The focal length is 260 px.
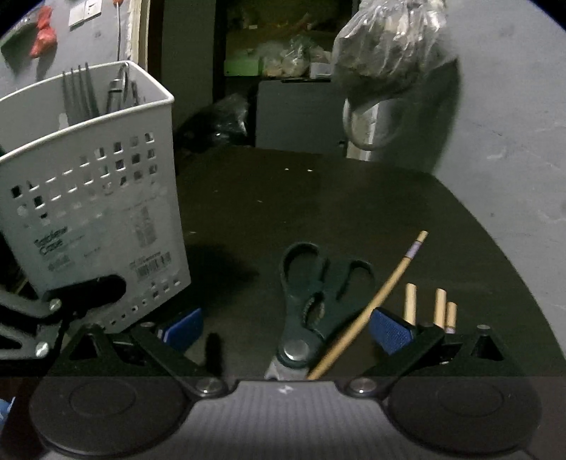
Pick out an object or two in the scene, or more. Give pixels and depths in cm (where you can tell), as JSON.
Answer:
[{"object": "dark tabletop", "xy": [318, 198], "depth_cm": 34.6}, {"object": "single wooden chopstick", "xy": [375, 304]}]

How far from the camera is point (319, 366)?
151 millimetres

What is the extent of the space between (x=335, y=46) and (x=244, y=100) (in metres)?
1.456

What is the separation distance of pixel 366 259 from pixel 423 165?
435 millimetres

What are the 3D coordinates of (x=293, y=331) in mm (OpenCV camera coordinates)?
(4, 54, 161)

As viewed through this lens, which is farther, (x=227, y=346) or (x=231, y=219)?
(x=231, y=219)

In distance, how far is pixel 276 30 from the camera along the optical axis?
142.3cm

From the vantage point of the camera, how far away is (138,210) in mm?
136

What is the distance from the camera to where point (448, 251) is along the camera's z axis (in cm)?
26.9

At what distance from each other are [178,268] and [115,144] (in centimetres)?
10.3

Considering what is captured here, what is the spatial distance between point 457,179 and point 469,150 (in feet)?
0.215

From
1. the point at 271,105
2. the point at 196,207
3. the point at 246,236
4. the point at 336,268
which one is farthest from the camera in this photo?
the point at 271,105

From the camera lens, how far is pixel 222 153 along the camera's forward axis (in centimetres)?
47.7

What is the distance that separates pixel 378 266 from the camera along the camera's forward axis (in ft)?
0.790

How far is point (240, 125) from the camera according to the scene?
1.571 m

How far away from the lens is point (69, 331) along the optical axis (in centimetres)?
11.5

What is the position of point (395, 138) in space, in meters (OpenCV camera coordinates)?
(0.295, -0.296, 0.630)

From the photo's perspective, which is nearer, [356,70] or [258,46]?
[356,70]
